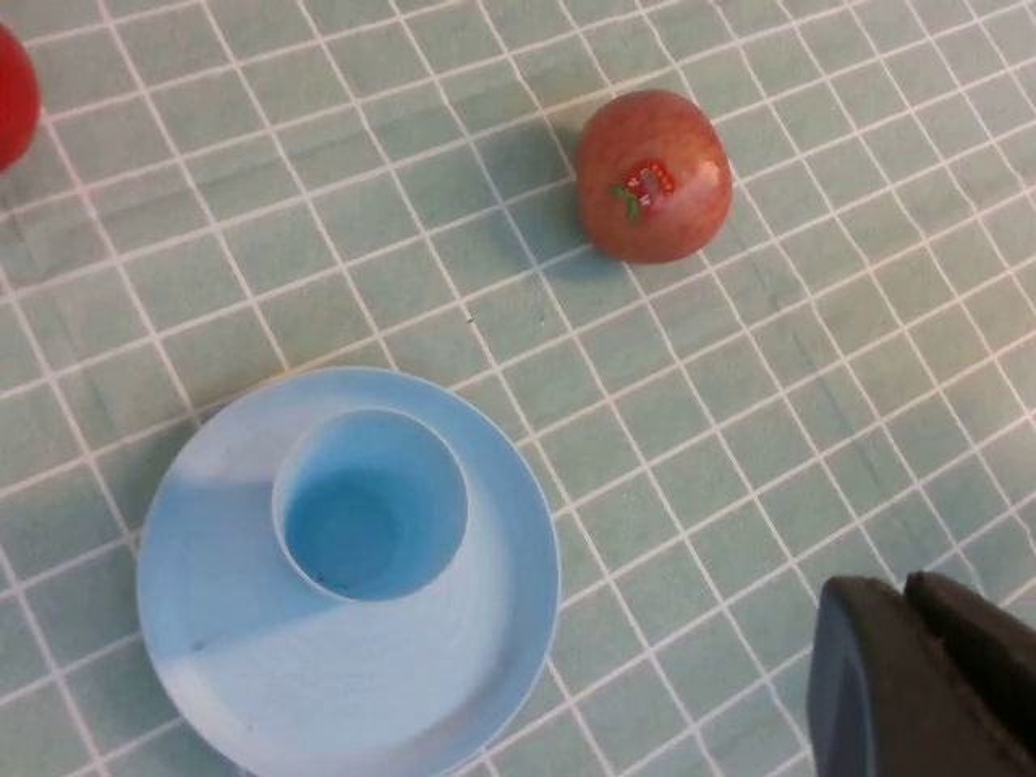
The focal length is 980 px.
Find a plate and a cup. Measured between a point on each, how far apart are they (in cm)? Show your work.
Plate: at (486, 649), depth ~ 44.1 cm
Cup: at (369, 502), depth ~ 43.6 cm
Offset in the image plane ~ 8.4 cm
Depth offset = 44.1 - 43.6 = 0.5 cm
Total distance = sqrt(offset in the image plane**2 + depth offset**2) = sqrt(8.4**2 + 0.5**2) = 8.4 cm
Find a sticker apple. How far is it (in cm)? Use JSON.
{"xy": [653, 175], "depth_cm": 46.6}
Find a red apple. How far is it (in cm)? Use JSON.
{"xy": [12, 93], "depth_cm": 41.3}
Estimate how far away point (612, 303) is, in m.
0.51
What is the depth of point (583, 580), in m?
0.47
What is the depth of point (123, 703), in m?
0.40
